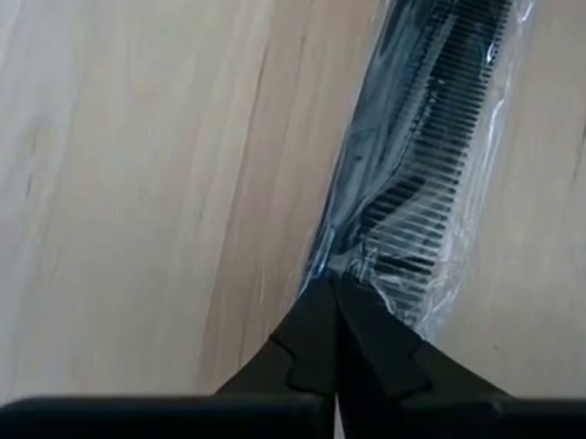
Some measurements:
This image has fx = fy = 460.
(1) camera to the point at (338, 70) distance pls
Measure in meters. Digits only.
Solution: 0.105
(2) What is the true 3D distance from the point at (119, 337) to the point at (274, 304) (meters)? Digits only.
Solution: 0.037
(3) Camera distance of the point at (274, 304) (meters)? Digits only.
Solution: 0.104
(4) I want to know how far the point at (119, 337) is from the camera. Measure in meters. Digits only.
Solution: 0.106
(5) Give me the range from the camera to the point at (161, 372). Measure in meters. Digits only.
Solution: 0.105
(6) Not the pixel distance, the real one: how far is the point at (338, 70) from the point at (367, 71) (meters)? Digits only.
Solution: 0.007
